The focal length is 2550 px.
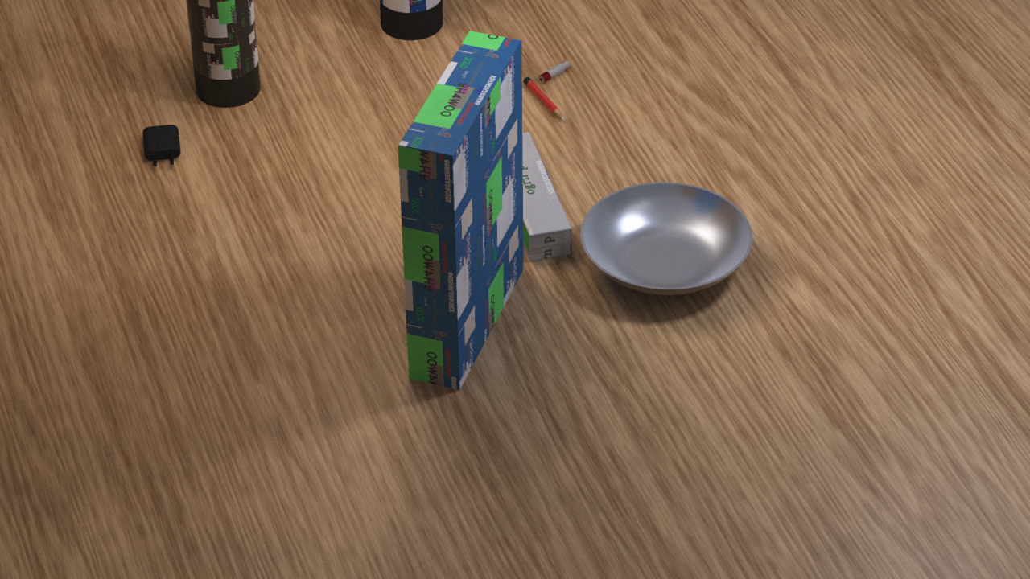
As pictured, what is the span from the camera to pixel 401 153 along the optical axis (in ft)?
7.913

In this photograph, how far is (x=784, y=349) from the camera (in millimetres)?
2629

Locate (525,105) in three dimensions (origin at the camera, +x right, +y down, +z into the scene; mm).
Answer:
(12, -214, 2961)

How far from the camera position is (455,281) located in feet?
8.177

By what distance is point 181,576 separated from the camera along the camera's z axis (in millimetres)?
2390

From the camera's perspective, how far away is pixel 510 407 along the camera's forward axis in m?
2.565

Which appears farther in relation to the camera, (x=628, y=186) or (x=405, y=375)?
(x=628, y=186)

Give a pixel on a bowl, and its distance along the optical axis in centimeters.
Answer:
(666, 237), 276.5 centimeters

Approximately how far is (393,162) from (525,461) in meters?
0.509

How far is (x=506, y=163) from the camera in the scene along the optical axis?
8.462ft

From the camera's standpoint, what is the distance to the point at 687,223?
277.4 cm

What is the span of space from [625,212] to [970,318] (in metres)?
0.389

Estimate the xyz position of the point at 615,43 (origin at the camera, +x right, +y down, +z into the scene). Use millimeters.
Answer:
(120, -296, 3058)

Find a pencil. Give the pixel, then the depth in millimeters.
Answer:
[542, 97], 2959 millimeters

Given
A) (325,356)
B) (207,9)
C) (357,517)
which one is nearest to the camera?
(357,517)

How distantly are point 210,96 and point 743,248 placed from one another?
672mm

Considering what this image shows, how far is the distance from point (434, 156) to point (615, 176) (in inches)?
19.40

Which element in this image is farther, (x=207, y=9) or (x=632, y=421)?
(x=207, y=9)

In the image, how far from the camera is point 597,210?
275.2 centimetres
